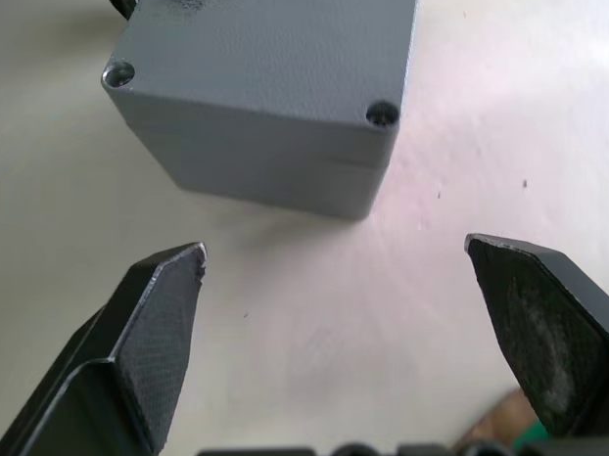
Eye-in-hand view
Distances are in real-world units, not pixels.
Let me check the distance from the spot at pixel (154,375) to the spot at pixel (380,233).
approx. 9.0 centimeters
How far apart, point to point, are the spot at pixel (148,147) and the spot at pixel (420,163)?
approx. 9.6 centimeters
hey which is further back, the spot at pixel (154,375) or the spot at pixel (437,164)
the spot at pixel (437,164)
How far apart, point to point, are the spot at pixel (390,95) and the spot at pixel (437,164)?
approx. 6.3 centimeters
Please tell me the depth of the spot at pixel (420,163) as seen from the camera.
approx. 14.6 centimeters
which of the spot at pixel (148,147) and the spot at pixel (390,95) does the camera see from farther away
the spot at pixel (148,147)
Is it the spot at pixel (380,233) or the spot at pixel (188,278) that's closer to the camera?
the spot at pixel (188,278)
